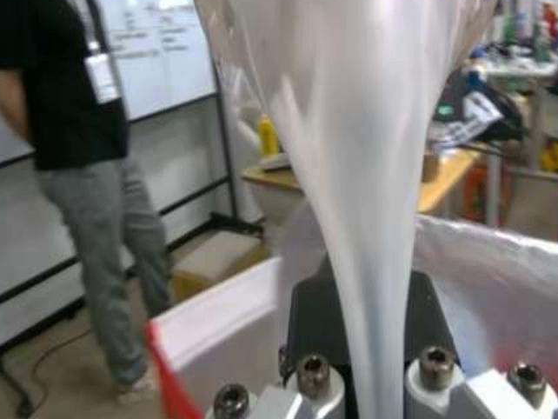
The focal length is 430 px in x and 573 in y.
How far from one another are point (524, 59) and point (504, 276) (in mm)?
2502

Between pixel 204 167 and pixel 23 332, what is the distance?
51.21 inches

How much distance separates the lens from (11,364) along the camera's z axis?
2097 millimetres

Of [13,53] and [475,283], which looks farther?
[13,53]

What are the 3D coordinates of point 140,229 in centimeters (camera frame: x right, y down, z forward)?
(-56.9, 6.7, 183.1)

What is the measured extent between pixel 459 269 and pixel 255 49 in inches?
10.17

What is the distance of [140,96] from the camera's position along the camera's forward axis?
2563 mm

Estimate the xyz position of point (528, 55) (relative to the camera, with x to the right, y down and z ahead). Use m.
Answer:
(1.474, -0.683, 2.404)

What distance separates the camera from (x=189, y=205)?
9.642 feet

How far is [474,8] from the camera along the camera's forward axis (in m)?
0.127

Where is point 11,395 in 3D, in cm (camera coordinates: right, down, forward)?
(-115.2, 60.7, 192.8)

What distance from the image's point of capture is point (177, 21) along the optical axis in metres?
2.658

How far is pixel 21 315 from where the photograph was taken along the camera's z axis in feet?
7.589

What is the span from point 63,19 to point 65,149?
305 millimetres

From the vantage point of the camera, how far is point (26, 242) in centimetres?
234.3

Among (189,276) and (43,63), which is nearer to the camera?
(43,63)

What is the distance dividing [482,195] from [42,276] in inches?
103.86

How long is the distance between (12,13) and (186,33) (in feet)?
4.707

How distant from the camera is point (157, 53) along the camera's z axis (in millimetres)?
2599

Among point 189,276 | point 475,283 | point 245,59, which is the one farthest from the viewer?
point 189,276

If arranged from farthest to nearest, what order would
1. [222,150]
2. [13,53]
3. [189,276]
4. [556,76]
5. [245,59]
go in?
1. [222,150]
2. [556,76]
3. [189,276]
4. [13,53]
5. [245,59]

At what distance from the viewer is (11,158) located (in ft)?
6.987
